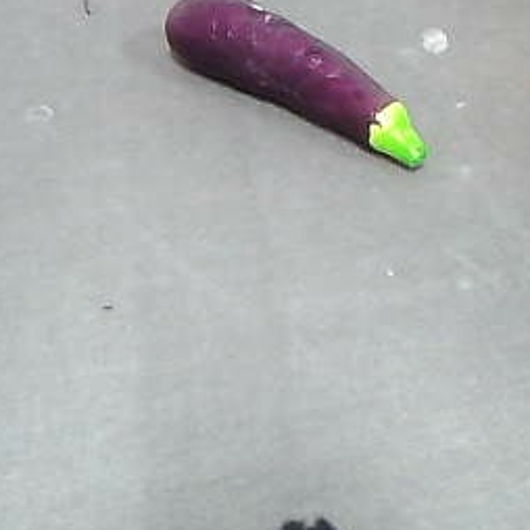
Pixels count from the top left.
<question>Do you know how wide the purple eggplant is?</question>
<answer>roughly 37 mm</answer>
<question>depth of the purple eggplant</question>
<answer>It's 507 mm away.</answer>
